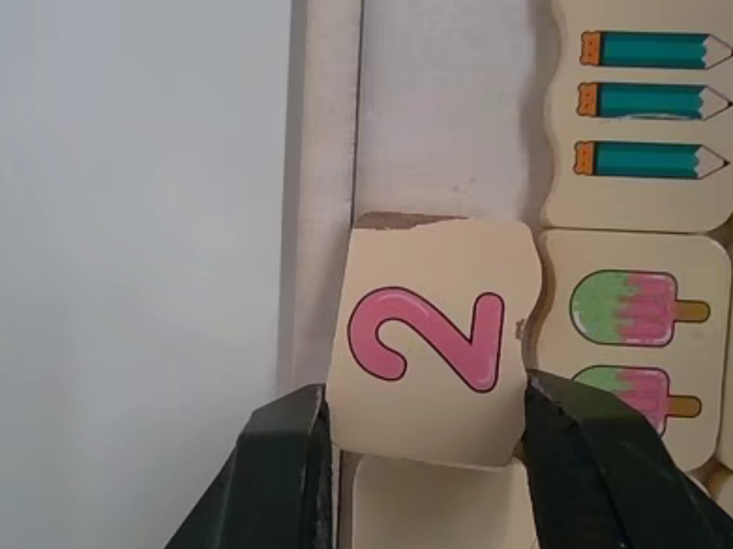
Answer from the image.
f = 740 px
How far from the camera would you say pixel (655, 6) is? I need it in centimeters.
~10.8 cm

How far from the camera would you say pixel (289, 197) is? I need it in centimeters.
~11.5 cm

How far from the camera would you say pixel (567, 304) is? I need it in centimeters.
~11.0 cm

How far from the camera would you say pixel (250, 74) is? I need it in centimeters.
~11.5 cm

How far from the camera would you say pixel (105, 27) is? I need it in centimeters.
~11.7 cm

